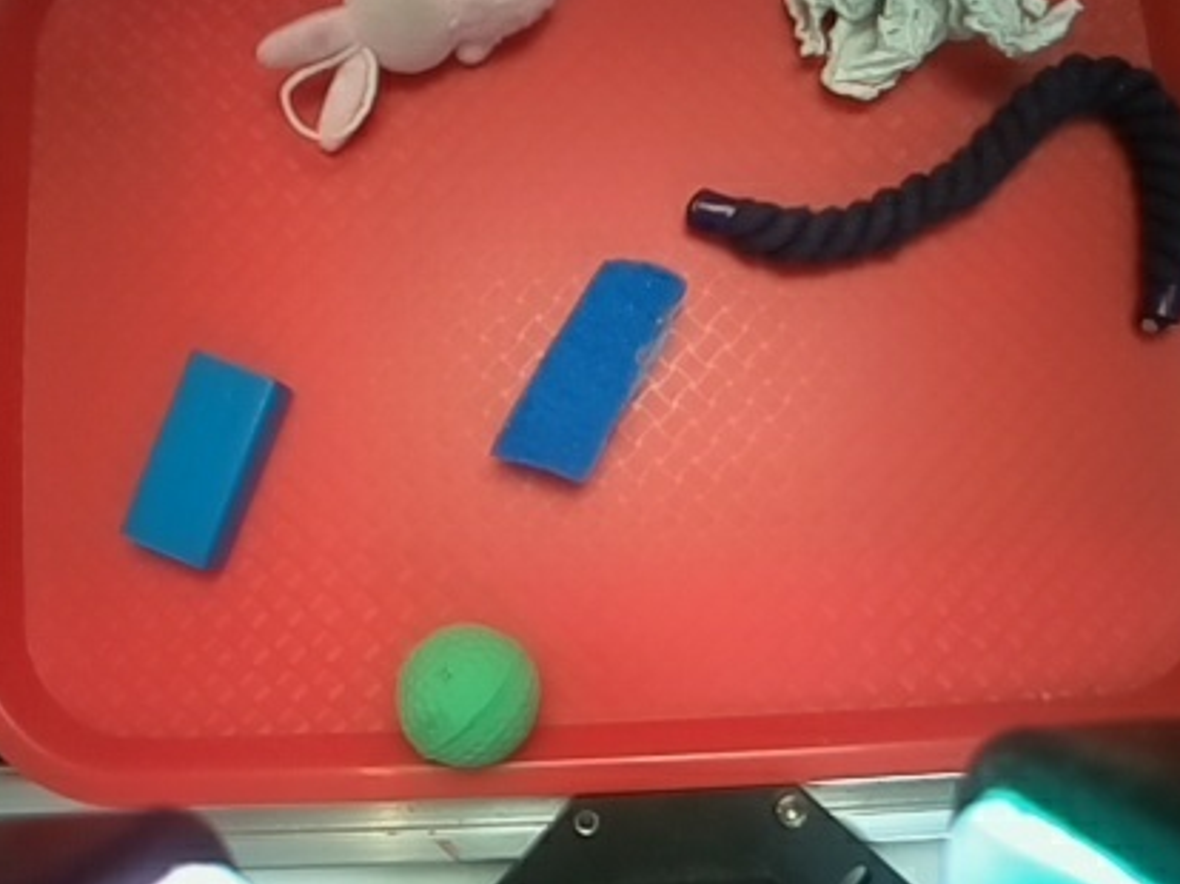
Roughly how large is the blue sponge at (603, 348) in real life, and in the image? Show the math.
Real size: about 7.0 cm
Opposite edges: (537, 469), (648, 267)
Size in the image = sqrt((648 - 537)^2 + (469 - 267)^2) = 230 px
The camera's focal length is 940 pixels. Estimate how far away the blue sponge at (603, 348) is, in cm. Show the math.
Depth = focal length * real size / size in the image = 940 * 7.0 / 230 = 28.6 cm
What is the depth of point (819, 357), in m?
0.30
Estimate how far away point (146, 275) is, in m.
0.30
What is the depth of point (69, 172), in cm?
30.4
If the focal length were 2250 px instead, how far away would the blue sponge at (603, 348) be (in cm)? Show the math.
Depth = focal length * real size / size in the image = 2250 * 7.0 / 230 = 68.5 cm
